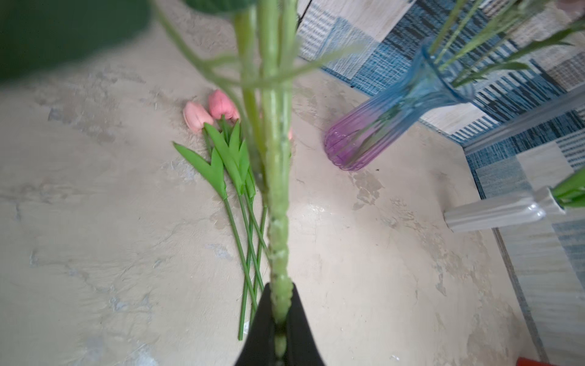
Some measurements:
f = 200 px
### To look directly at the white vase, should a person facing the camera head-on turn right or left?
left

### Going by the picture, should the white vase be shifted right or left to make it less off-centre?
left

